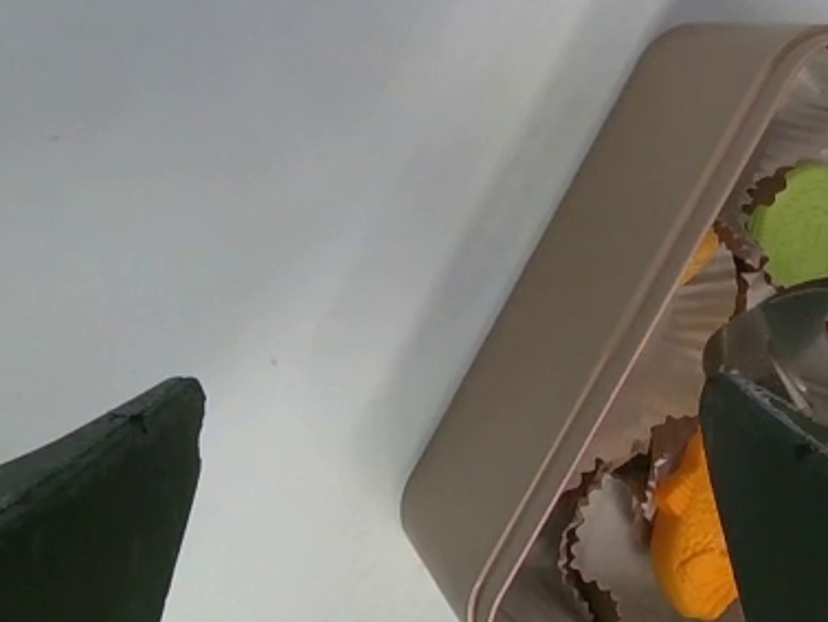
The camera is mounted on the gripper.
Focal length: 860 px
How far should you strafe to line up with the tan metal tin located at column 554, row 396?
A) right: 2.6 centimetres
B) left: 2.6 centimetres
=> A)
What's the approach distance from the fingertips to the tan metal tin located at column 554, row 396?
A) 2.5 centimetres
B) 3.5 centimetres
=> B)
